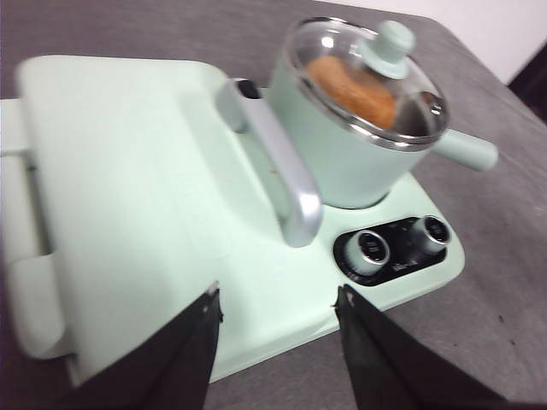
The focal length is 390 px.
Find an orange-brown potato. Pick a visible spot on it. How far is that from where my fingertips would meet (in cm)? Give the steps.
Where the fingertips would meet: pixel (283, 298), depth ≈ 12.3 cm
Orange-brown potato: pixel (352, 88), depth ≈ 33.3 cm
Forward = object depth − fingertip depth = 33.3 − 12.3 = 21.0 cm
Right of the fingertips ≈ 6.1 cm
Down from the fingertips ≈ -13.0 cm
Distance = √(forward² + right² + down²) = √(21.0² + 6.1² + (-13.0)²) = 25.4 cm
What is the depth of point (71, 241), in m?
0.216
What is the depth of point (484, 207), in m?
0.547
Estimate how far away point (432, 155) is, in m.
0.577
